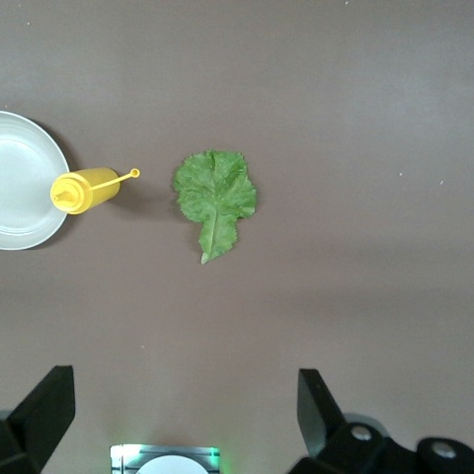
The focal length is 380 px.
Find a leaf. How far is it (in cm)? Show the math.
Pixel: (215, 190)
Opposite edges: (200, 153), (235, 241)
Apparent size = √((235 − 200)² + (241 − 153)²) = 95 px
Physical size ≈ 14.0 cm
Distance = focal length × physical size / apparent size = 380 × 14.0 / 95 = 56.0 cm
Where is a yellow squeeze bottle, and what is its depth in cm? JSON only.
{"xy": [81, 190], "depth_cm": 42.1}
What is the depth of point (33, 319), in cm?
62.1
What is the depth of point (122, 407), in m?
0.66
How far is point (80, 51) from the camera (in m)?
0.53
